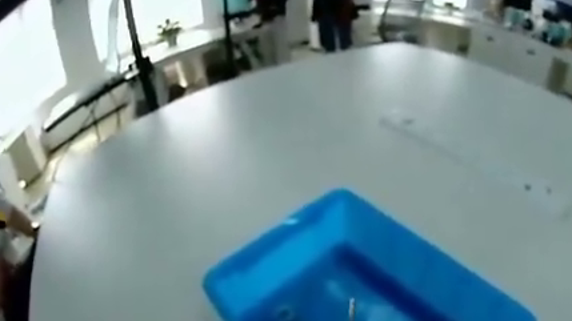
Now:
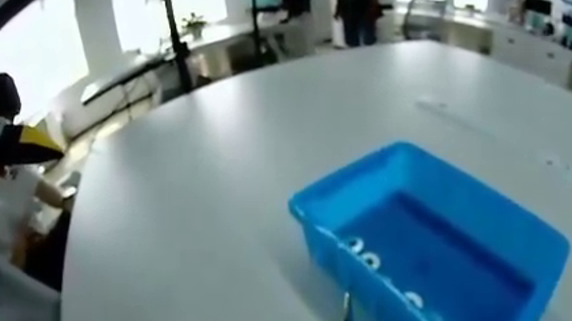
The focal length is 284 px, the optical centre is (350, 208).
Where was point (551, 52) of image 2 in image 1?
[531, 49]
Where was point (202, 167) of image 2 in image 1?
[149, 209]
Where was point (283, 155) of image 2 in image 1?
[227, 195]
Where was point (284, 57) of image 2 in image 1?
[258, 64]
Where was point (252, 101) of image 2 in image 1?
[206, 126]
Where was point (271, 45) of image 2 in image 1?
[245, 51]
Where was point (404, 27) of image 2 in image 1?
[381, 27]
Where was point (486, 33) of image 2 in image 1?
[464, 31]
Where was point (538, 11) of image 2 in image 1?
[517, 7]
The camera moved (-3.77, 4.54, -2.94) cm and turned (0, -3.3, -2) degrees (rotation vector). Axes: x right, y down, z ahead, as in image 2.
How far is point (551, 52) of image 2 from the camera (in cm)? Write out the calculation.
In image 1: (531, 49)
Lens distortion: too large to triangulate
Depth by eye ≈ 152.7 cm
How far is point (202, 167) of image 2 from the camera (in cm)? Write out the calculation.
In image 1: (149, 209)
Lens distortion: too large to triangulate
Depth by eye ≈ 32.4 cm
